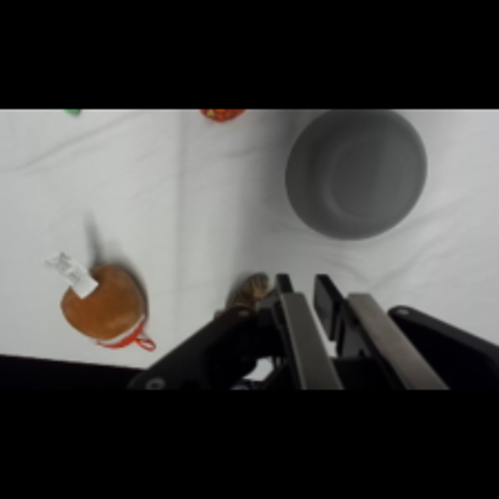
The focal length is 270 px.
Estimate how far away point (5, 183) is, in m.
0.38
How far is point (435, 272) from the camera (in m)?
0.40
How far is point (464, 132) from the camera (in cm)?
33.9
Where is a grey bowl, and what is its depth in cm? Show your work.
Pixel: (357, 172)
Endpoints: (286, 175), (424, 175)
Apparent size = 424 - 286 = 138 px
True size: about 15.7 cm
Depth = focal length * true size / apparent size = 270 * 15.7 / 138 = 30.7 cm
